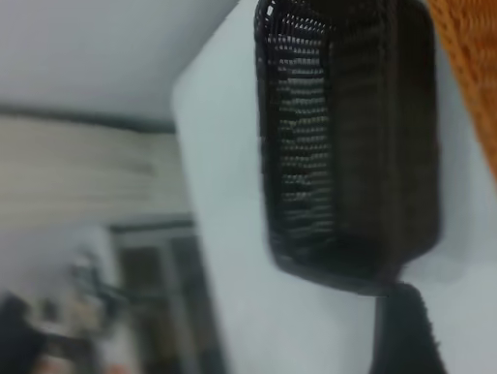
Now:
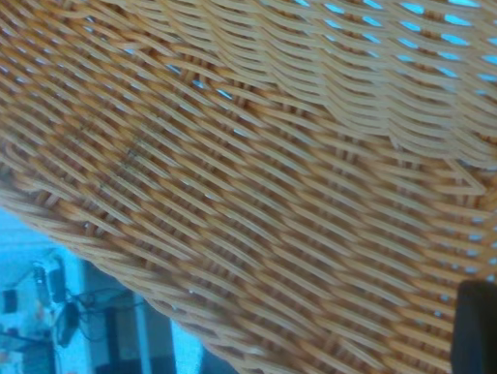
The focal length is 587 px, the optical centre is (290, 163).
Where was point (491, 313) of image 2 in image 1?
on the gripper
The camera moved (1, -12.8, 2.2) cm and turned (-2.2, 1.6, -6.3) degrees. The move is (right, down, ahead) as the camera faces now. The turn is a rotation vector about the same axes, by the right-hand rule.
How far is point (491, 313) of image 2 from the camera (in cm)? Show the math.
Same point in image 1: it moves with the camera, so can't triangulate
Estimated depth ~ 10.6 cm
